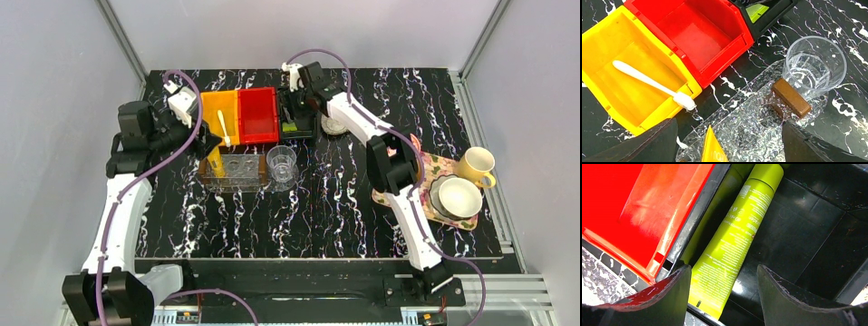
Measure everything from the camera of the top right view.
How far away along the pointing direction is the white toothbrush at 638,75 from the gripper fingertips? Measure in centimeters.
19.4 centimeters forward.
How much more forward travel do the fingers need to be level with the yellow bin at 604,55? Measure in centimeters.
It's 23.6 centimeters.
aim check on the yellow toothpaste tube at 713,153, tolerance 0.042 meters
No.
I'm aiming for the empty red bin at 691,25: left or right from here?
For the empty red bin at 691,25, it's left.
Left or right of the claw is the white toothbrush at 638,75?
Left.
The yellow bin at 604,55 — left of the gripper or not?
Yes.
